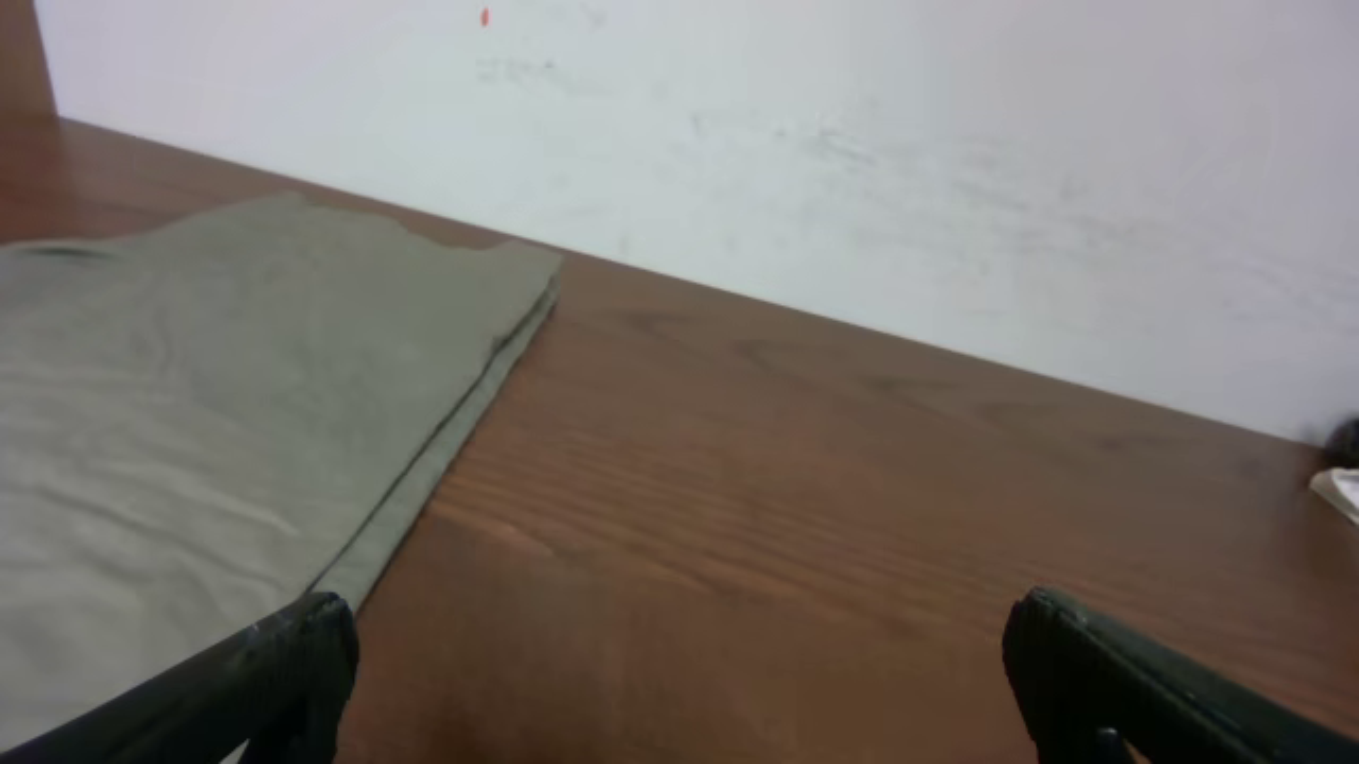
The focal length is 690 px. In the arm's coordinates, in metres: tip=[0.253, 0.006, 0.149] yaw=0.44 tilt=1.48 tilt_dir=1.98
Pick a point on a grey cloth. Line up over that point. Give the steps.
Grey cloth: at (257, 353)
Spot straight below the gripper: below the picture
Error right in the picture ≈ -0.193 m
Error up in the picture ≈ 0.254 m
Picture right, in the arm's axes = (cos(yaw), sin(yaw)) = (cos(0.44), sin(0.44)) = (0.905, 0.426)
Picture up, in the arm's axes = (-sin(yaw), cos(yaw)) = (-0.426, 0.905)
Move = error right × picture right + error up × picture up = -0.193 × (0.905, 0.426) + 0.254 × (-0.426, 0.905) = (-0.283, 0.148) m
Target = tip + move = (0.253, 0.006) + (-0.283, 0.148) = (-0.030, 0.154) m
Distance to move = √((-0.283)² + 0.148²) = 0.319 m
Lined up before the move (within 0.02 m)? 0.319 ≥ 0.02, so no
